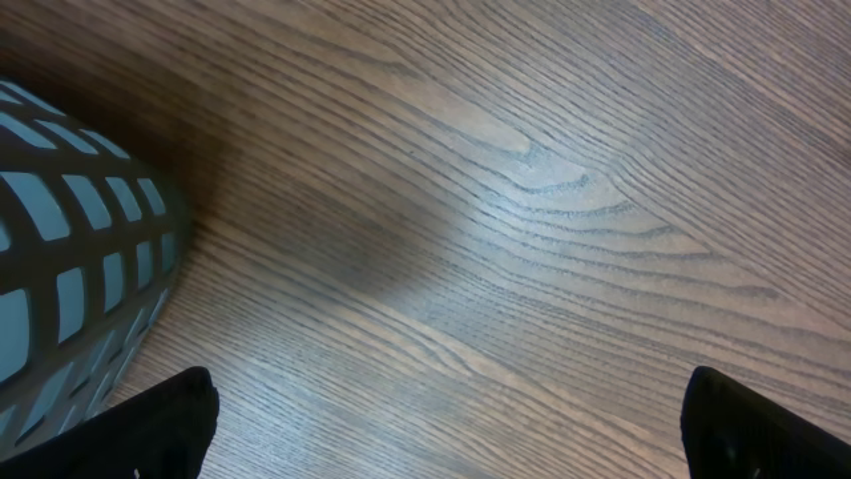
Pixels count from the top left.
(1) Fingertips: closer than 50mm to the grey basket at pixel (93, 212)?
Solution: no
